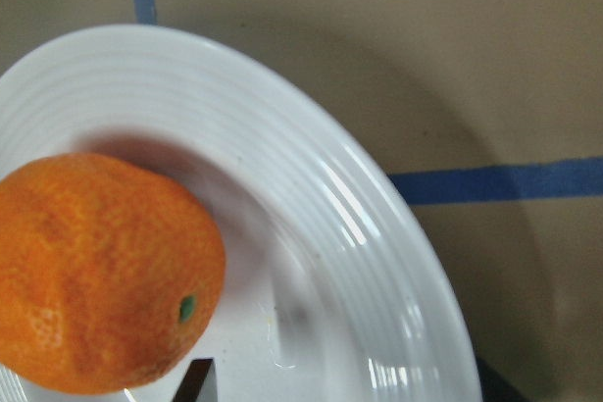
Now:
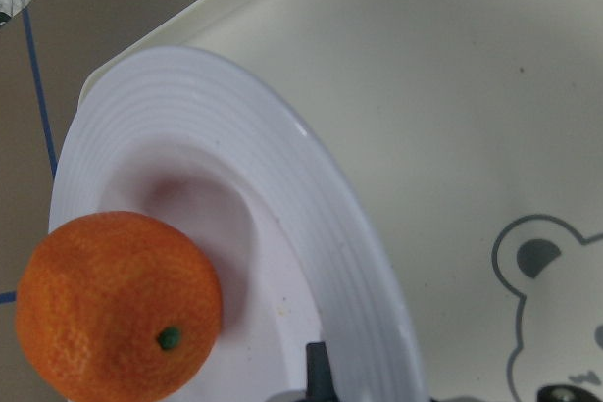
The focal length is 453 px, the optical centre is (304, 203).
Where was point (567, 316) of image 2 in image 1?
out of view
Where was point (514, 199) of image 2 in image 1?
out of view
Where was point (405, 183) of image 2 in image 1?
out of view
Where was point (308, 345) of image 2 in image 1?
moved
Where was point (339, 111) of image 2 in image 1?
out of view
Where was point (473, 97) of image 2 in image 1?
out of view
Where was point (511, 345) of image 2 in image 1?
out of view
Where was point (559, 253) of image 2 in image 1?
out of view
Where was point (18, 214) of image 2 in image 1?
out of view
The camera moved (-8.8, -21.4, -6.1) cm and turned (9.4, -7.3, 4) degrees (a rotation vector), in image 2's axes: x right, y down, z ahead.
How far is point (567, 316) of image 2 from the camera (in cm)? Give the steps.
Match in image 1: out of view, so can't triangulate
Estimated depth ≈ 18.5 cm
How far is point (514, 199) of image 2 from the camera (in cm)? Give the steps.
Match in image 1: out of view, so can't triangulate
Estimated depth ≈ 19.2 cm
